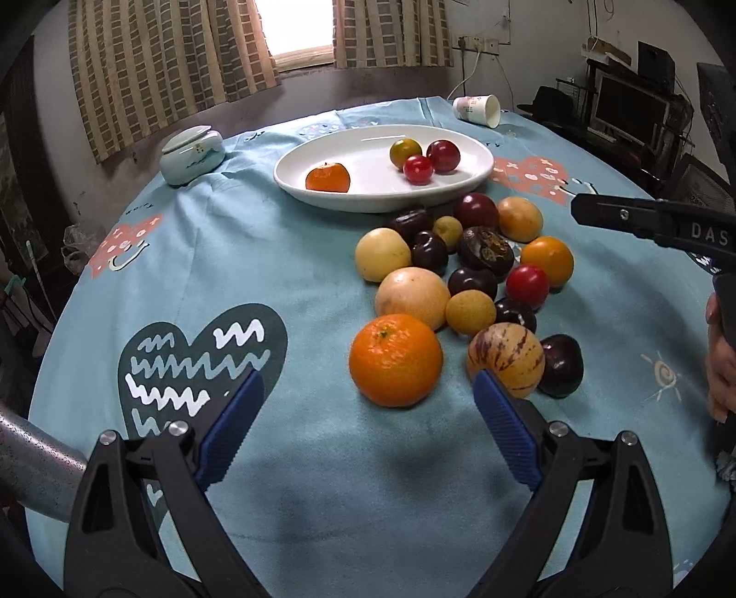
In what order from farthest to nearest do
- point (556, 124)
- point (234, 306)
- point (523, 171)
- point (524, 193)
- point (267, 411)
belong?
1. point (556, 124)
2. point (523, 171)
3. point (524, 193)
4. point (234, 306)
5. point (267, 411)

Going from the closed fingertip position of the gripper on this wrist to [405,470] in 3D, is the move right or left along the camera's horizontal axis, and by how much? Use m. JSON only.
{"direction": "right", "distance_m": 0.018}

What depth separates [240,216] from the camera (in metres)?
0.284

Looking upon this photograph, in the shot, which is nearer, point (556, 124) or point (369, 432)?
point (369, 432)

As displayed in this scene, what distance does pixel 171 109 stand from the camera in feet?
2.328

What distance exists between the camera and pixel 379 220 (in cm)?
25.2

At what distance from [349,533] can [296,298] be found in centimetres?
15.5

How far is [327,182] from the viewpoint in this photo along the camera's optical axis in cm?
25.1

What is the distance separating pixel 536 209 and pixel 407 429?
0.685ft

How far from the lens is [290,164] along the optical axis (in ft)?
1.055

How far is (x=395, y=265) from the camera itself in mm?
184

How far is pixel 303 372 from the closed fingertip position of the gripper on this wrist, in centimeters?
4.7

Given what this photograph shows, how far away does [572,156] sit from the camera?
0.343 m

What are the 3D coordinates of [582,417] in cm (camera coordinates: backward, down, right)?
(-11.3, 7.1, 12.1)

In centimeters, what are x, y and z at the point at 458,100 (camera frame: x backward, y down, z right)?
(-46.6, -39.4, 18.9)

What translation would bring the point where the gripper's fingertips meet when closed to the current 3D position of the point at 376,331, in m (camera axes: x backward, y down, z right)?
(-0.002, -0.016, 0.004)

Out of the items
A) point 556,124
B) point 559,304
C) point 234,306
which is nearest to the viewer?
point 559,304

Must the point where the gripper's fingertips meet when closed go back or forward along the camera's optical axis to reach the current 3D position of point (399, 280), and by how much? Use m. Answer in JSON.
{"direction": "forward", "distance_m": 0.033}

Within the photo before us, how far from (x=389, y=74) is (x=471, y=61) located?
390 mm

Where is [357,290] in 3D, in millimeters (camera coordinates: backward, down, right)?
(-199, -1, -7)

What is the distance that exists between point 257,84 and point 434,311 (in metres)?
1.062

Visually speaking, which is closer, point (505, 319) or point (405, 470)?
point (405, 470)

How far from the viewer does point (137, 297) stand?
213 millimetres

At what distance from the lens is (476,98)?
1.442 feet

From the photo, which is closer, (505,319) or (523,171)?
(505,319)

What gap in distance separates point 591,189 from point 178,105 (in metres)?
1.183

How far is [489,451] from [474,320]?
2.75 inches
